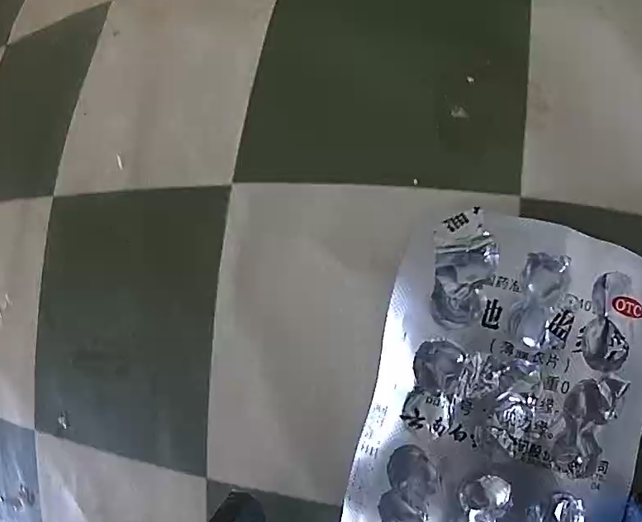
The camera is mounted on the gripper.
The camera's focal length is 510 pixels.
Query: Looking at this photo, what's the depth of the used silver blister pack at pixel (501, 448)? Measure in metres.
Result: ~0.099 metres
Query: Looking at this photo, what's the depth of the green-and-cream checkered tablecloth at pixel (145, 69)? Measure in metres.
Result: ~0.177 metres
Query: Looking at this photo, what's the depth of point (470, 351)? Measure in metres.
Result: ~0.106 metres
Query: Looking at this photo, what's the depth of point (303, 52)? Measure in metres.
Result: ~0.155 metres
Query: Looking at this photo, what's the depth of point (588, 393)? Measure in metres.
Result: ~0.096 metres
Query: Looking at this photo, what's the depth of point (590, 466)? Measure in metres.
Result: ~0.093 metres
